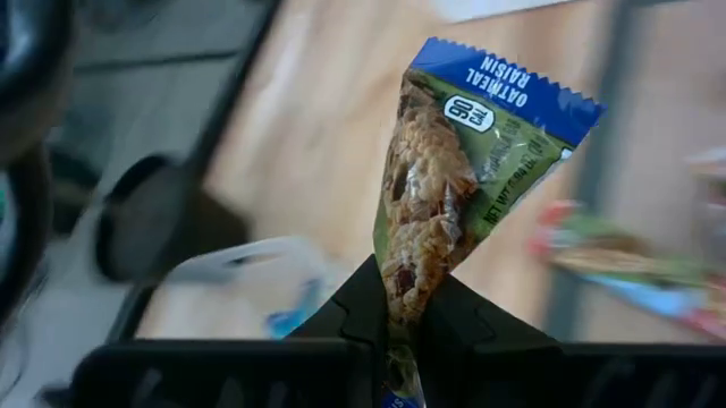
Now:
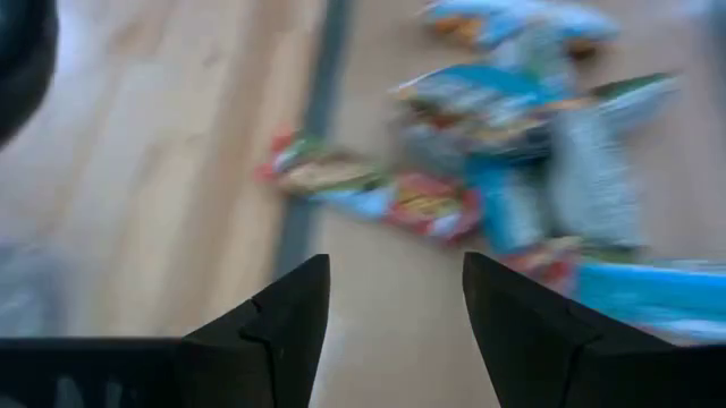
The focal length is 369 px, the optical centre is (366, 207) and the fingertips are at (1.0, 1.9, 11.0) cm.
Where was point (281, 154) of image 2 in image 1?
[552, 229]
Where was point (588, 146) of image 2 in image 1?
out of view
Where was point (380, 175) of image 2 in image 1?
[680, 278]
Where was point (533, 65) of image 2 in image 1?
out of view
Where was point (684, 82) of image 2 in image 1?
out of view
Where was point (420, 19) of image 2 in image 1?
out of view
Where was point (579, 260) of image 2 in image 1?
out of view
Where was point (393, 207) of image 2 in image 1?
[695, 314]
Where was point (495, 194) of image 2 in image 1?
out of view
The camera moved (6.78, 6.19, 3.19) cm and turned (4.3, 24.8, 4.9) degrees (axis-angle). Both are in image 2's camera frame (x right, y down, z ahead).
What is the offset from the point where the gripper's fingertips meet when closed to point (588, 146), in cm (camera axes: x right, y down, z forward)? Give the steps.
Same point in image 1: out of view, so can't triangulate
Estimated depth: about 16.9 cm
Right of the camera = (x - centre x) * depth / focal length = (588 - 366) * 16.9 / 369 = 10.2 cm
Down from the camera = (y - centre y) * depth / focal length = (146 - 207) * 16.9 / 369 = -2.8 cm
From the fingertips = (right, down, depth) - fingertips = (10.2, -2.8, 16.9) - (1.0, 1.9, 11.0) = (9.2, -4.7, 5.9) cm
If I closed now, would that point be between the fingertips? no
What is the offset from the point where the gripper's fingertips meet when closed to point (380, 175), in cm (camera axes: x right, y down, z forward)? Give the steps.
Same point in image 1: (680, 278)
Lens distortion: small
Without the rotation = (680, 278) rotated by (-4.3, -24.8, -4.9) degrees = (476, 273)
Shift in y = 273 - 175 = 98 px
Pixels from centre = 273 - 207 = 66 px
Depth = (focal length * move down - pixels from centre * move ahead) / shift = (369 * 6.19 - 66 * 3.19) / 98 = (2284.11 - 210.54) / 98 = 2073.57 / 98 = 21.2 cm
Right of the camera = (x - centre x) * depth / focal length = (380 - 366) * 21.2 / 369 = 0.8 cm
Down from the camera = (y - centre y) * depth / focal length = (175 - 207) * 21.2 / 369 = -1.8 cm
From the fingertips = (right, down, depth) - fingertips = (0.8, -1.8, 21.2) - (1.0, 1.9, 11.0) = (-0.2, -3.7, 10.2) cm
If I closed now, would that point be between the fingertips? no
